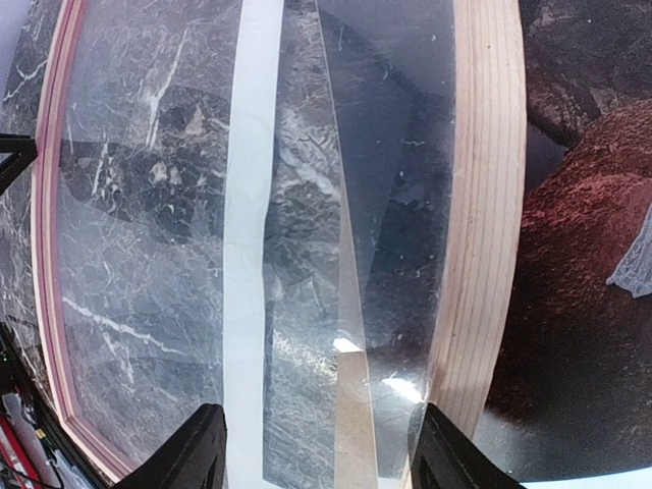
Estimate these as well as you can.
**Question:** Estimate how far from the lens pixel (340, 323) is.
Options: 215 millimetres | 76 millimetres | 360 millimetres | 128 millimetres
**Answer:** 128 millimetres

**Question:** So which is further, pixel (270, 260) or pixel (183, 265)?
Options: pixel (183, 265) | pixel (270, 260)
**Answer:** pixel (183, 265)

**Question:** Which one is more distant from the lens: pixel (39, 250) or pixel (503, 233)?
Options: pixel (503, 233) | pixel (39, 250)
**Answer:** pixel (39, 250)

**Question:** What's the distance from my viewpoint to pixel (445, 346)?
Options: 393 millimetres | 252 millimetres | 161 millimetres | 103 millimetres
**Answer:** 103 millimetres

